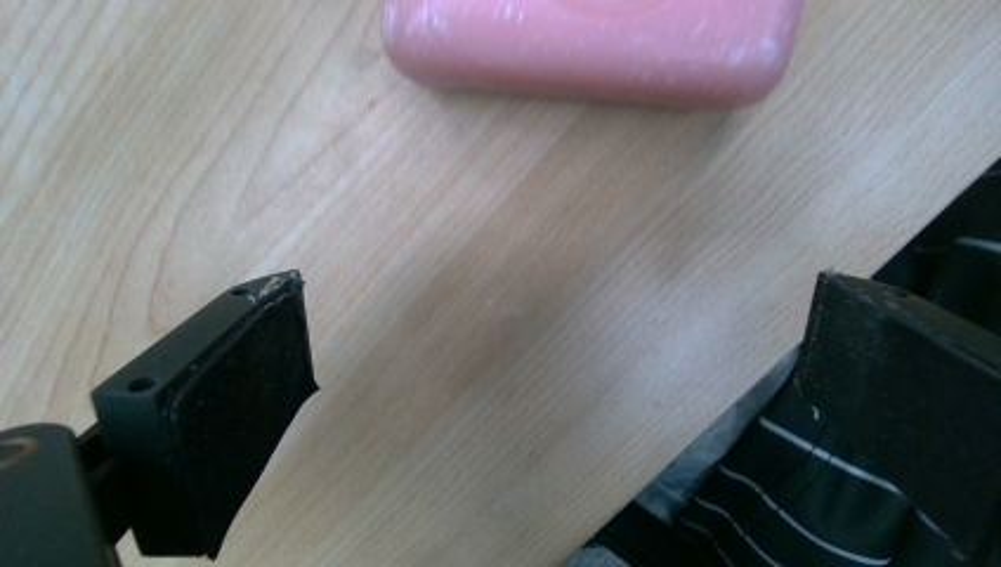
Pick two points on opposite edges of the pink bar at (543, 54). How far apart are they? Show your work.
Real size ≈ 7.4 cm
Opposite edges: (388, 54), (792, 54)
Apparent size = 792 − 388 = 404 px
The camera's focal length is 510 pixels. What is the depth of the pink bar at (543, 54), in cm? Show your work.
Depth = focal length × real size ÷ apparent size = 510 × 7.4 ÷ 404 = 9.3 cm
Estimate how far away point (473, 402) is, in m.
0.14
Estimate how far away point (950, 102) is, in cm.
11.7
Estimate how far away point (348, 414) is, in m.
0.14
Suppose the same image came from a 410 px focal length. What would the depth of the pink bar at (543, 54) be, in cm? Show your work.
Depth = focal length × real size ÷ apparent size = 410 × 7.4 ÷ 404 = 7.5 cm
